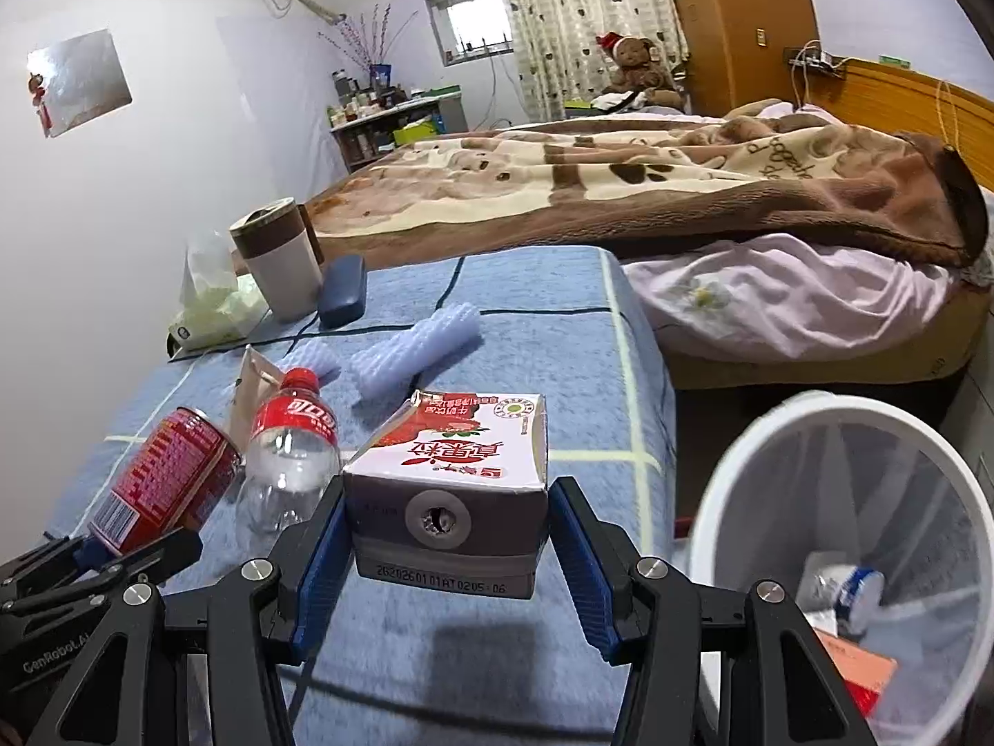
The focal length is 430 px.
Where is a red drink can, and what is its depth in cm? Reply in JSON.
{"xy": [188, 464], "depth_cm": 17.6}
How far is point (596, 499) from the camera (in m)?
0.212
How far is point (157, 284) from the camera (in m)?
1.252
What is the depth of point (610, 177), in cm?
76.1
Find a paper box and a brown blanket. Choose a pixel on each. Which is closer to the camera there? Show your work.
Paper box: pixel (444, 492), depth ~ 9.4 cm
Brown blanket: pixel (629, 186), depth ~ 72.3 cm
Comparison: 9.4 < 72.3
Answer: paper box
